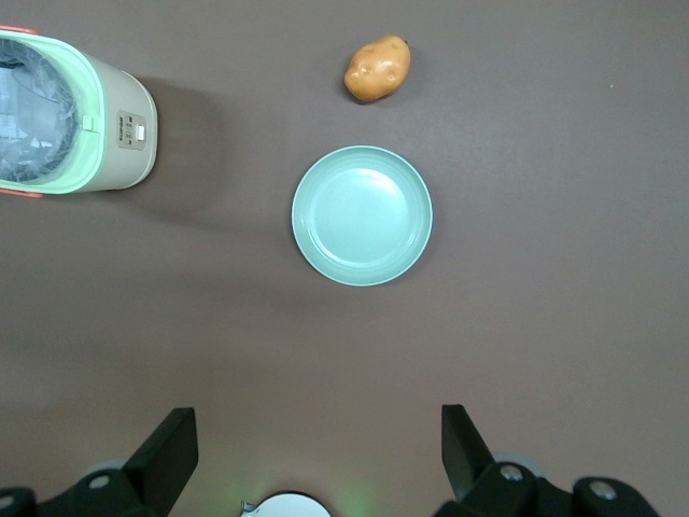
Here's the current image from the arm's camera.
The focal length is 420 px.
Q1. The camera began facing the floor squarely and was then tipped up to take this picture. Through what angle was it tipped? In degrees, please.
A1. about 11°

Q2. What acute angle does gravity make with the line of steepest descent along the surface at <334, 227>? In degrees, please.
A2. about 89°

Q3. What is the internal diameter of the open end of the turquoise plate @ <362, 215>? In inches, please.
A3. about 7 in

